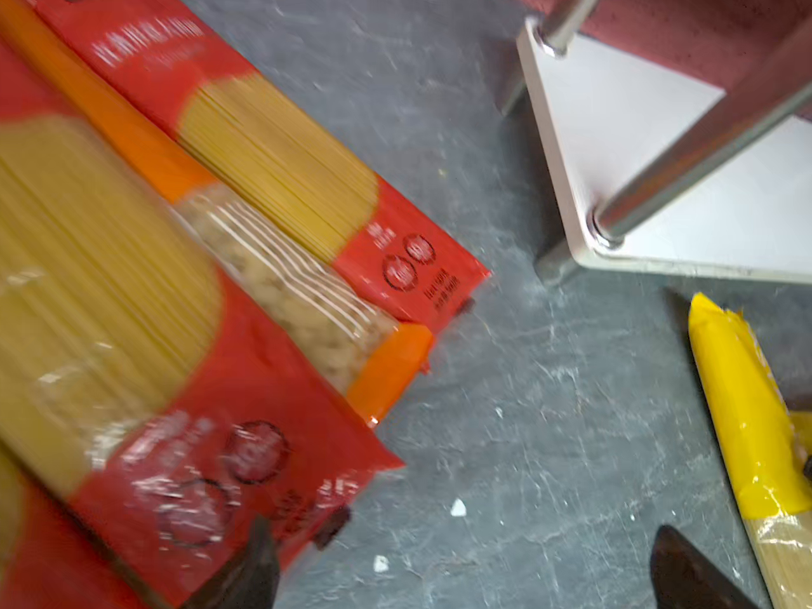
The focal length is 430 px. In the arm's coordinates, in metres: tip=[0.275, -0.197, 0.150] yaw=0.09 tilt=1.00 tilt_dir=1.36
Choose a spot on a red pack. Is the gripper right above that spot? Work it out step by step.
Red pack: at (123, 326)
Where the gripper would land: (336, 547)
Error right in the picture ≈ -0.093 m
Error up in the picture ≈ 0.066 m
Picture right, in the arm's axes = (cos(yaw), sin(yaw)) = (cos(0.09), sin(0.09)) = (0.996, 0.090)
Picture up, in the arm's axes = (-sin(yaw), cos(yaw)) = (-0.090, 0.996)
Move = error right × picture right + error up × picture up = -0.093 × (0.996, 0.090) + 0.066 × (-0.090, 0.996) = (-0.099, 0.057) m
Goal = tip + move = (0.275, -0.197) + (-0.099, 0.057) = (0.176, -0.140) m
Length of the move = √((-0.099)² + 0.057²) = 0.114 m
Lined up (within 0.02 m)? 0.114 ≥ 0.02, so no
